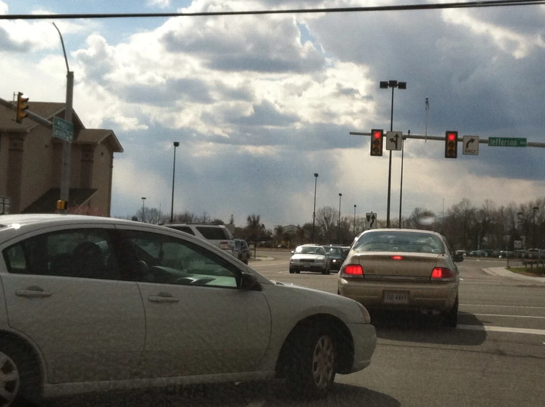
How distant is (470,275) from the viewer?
4548 cm

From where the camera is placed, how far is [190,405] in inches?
315

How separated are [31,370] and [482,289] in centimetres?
2187

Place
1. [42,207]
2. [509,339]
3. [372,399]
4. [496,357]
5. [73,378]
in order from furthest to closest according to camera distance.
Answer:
[42,207], [509,339], [496,357], [372,399], [73,378]

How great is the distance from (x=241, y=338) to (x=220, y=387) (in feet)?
3.83

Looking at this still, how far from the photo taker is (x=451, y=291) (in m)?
14.4

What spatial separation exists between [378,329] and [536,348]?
2.63 meters

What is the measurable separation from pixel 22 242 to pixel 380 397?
342 centimetres

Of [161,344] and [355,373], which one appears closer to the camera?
[161,344]

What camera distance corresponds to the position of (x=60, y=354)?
6972 millimetres

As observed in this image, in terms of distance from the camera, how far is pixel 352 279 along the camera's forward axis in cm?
1453

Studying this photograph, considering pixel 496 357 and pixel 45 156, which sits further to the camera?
pixel 45 156

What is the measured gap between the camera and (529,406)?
8.35 meters

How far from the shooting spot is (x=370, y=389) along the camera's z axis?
29.5 ft

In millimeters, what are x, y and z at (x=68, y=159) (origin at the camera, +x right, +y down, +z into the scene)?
(-6740, -1453, 33310)

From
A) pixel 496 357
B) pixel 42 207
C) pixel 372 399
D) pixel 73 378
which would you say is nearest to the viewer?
pixel 73 378

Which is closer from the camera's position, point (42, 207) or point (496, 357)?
point (496, 357)

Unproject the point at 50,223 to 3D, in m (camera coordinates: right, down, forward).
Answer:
(-1.60, 0.14, 7.31)

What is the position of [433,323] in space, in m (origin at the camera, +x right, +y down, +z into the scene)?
(2.66, 1.99, 15.86)

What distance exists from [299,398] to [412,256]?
6.62 meters

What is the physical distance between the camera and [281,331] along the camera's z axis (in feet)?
26.7

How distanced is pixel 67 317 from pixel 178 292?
0.93 meters

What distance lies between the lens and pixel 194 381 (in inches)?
302
